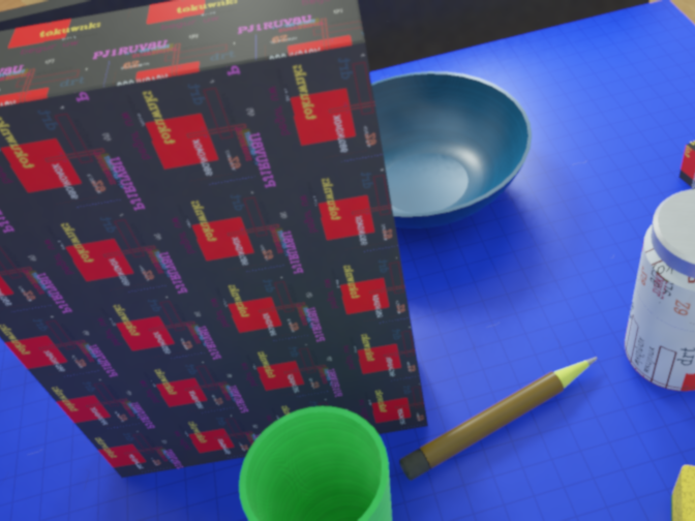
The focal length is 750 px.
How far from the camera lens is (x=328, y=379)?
0.43 meters

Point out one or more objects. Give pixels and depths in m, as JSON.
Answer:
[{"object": "marker", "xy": [489, 421], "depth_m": 0.458}, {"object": "bowl", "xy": [448, 145], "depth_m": 0.649}]

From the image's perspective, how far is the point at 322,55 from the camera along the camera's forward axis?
274 millimetres

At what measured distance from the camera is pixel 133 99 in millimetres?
282

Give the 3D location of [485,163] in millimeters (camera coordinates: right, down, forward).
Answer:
(116, -81, 620)

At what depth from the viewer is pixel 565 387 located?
47.4 cm

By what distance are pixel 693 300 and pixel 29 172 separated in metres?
0.33

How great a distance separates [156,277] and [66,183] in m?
0.07

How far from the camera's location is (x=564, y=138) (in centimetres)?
64.0

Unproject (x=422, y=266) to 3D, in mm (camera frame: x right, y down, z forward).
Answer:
(57, 4, 569)

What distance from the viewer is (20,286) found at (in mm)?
351

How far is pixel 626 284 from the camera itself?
526 mm

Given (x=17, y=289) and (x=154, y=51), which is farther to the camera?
(x=17, y=289)

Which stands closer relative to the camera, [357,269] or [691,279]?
[357,269]

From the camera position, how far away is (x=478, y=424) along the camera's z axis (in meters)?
0.46

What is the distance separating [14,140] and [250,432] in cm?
23.9

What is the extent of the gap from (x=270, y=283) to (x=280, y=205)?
52 mm
